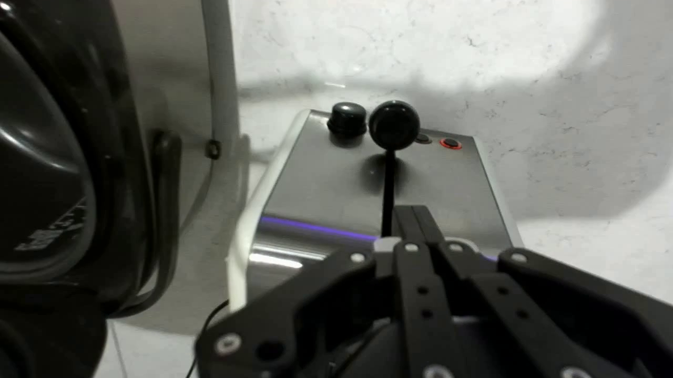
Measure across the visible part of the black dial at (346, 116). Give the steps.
Real size ≈ 2.6 cm
Edges: (346, 102), (346, 139)
Size in the image = 139 - 102 = 37 px
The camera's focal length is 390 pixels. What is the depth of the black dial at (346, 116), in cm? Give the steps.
Depth = focal length × real size / size in the image = 390 × 2.6 / 37 = 27.4 cm
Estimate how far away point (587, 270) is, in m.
0.395
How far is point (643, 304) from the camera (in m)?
0.099
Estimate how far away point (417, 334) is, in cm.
8.0
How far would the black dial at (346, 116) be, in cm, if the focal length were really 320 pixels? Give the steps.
Depth = focal length × real size / size in the image = 320 × 2.6 / 37 = 22.5 cm
